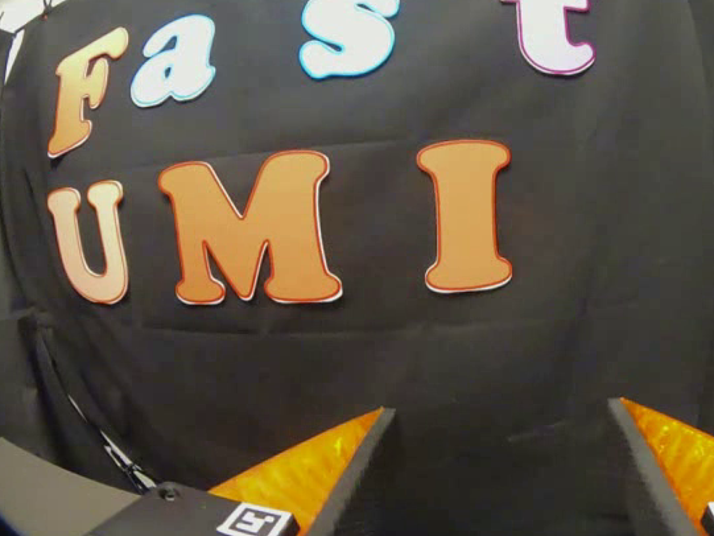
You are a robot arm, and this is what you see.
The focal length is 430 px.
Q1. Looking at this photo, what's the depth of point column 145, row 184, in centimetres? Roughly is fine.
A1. 88 cm, roughly.

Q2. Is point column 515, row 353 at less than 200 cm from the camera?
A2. Yes.

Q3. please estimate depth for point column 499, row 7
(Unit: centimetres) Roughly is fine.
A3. About 71 cm.

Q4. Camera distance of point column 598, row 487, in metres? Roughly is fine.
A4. 0.85 m from the camera.

